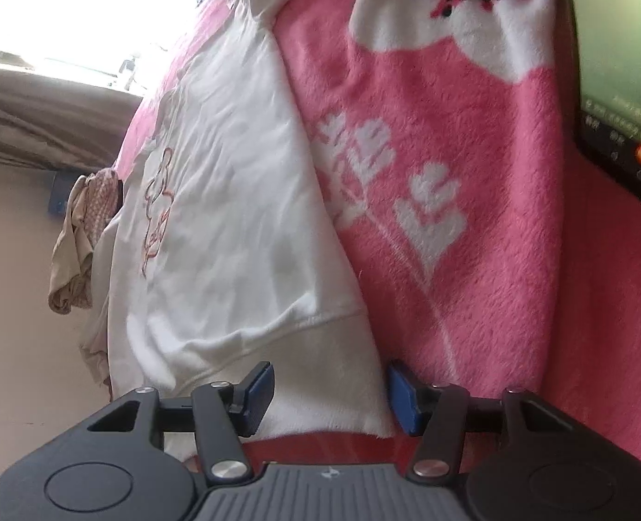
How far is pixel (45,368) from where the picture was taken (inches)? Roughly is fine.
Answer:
Depth: 40 inches.
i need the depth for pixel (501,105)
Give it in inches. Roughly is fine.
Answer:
5 inches from the camera.
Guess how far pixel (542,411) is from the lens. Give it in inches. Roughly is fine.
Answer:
3 inches or so.
